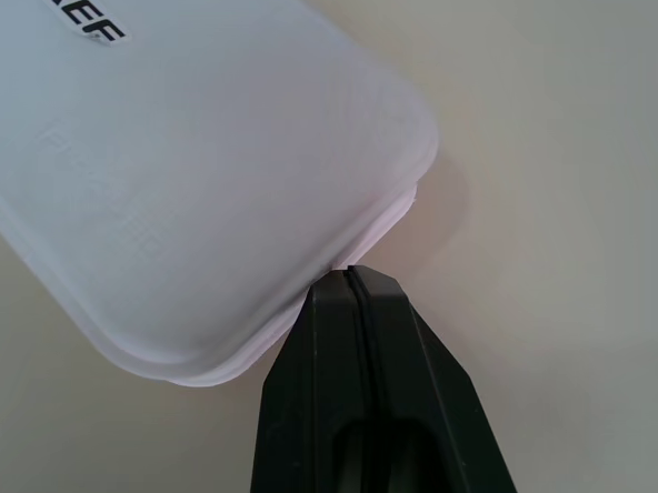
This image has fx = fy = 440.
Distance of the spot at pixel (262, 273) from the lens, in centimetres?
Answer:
8.5 cm from the camera.
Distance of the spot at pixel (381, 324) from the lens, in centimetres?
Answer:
6.8 cm from the camera.
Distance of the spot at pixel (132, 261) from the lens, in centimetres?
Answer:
8.5 cm from the camera.
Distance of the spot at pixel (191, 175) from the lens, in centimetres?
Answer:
9.3 cm from the camera.
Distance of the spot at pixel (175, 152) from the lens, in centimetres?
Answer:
9.5 cm from the camera.
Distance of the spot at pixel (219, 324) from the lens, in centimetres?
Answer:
8.1 cm from the camera.
